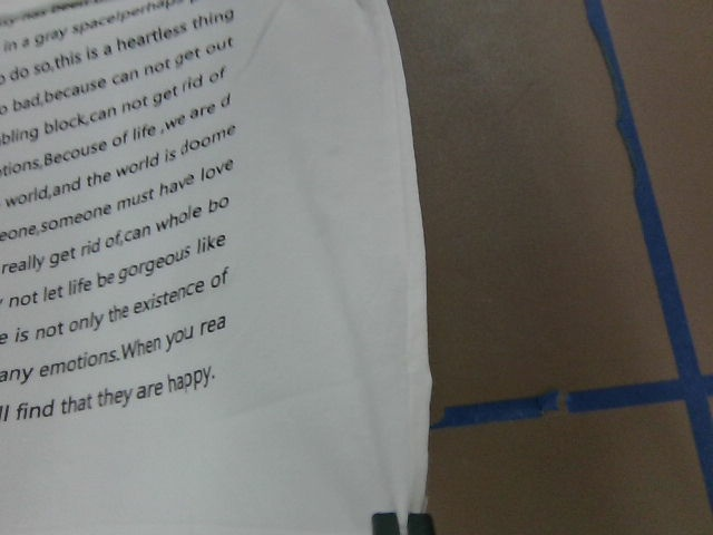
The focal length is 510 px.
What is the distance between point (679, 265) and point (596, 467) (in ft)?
0.355

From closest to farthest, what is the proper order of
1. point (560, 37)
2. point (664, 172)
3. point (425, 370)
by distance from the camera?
1. point (425, 370)
2. point (664, 172)
3. point (560, 37)

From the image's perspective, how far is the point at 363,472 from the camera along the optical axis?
210 millimetres

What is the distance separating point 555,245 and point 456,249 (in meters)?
0.051

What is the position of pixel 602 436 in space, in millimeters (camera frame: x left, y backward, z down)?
(-117, -246, 82)

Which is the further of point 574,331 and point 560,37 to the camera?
point 560,37

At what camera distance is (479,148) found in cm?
28.8

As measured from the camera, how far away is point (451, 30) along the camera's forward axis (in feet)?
1.009

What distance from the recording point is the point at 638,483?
23.9 cm

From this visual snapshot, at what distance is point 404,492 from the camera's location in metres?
0.167

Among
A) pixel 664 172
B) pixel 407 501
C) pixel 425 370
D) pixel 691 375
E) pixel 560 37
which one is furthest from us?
pixel 560 37

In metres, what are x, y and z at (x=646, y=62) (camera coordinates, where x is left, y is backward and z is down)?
(-0.160, -0.285, -0.112)

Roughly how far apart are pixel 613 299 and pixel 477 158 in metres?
0.102

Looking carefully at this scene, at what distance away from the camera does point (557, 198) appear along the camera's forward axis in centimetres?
27.6

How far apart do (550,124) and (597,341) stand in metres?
0.120

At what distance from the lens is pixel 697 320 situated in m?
0.251

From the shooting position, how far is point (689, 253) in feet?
0.850

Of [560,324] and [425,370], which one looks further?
[560,324]

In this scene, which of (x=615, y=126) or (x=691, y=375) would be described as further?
(x=615, y=126)

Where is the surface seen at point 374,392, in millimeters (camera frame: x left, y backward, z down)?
(-7, -202, 50)

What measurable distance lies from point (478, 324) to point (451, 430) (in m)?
0.055

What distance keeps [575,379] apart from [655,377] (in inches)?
1.46

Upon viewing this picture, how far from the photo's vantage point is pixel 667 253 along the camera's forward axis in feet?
0.854
